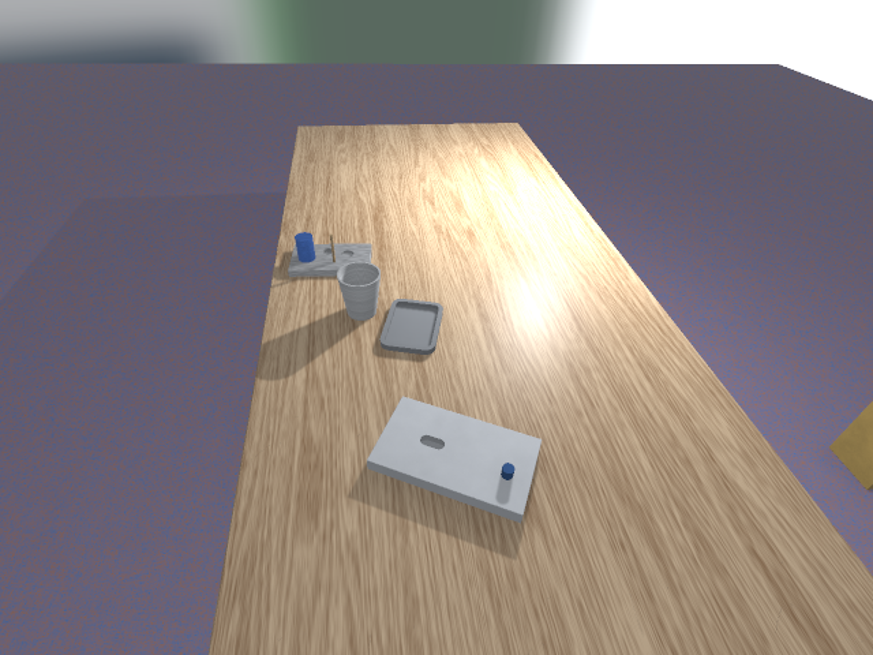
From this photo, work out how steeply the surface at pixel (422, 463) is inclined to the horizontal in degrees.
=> 0
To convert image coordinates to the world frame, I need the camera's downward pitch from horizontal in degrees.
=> 41
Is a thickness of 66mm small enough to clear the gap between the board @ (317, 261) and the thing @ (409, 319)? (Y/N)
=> Y
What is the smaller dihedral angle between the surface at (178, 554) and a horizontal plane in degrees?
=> 0
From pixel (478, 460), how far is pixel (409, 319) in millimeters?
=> 286
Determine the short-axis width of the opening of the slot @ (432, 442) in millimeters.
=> 15
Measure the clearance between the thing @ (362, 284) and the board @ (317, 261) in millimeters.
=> 76
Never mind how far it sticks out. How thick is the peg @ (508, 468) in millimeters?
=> 14
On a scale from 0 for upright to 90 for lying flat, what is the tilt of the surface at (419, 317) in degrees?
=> 90
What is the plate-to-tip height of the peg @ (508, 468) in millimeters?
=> 13
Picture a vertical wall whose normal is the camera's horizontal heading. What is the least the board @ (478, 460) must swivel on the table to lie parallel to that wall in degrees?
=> 20
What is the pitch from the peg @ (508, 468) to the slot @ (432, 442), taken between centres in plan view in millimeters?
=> 97
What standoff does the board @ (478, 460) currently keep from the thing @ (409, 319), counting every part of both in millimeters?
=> 100
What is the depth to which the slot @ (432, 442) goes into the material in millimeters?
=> 10
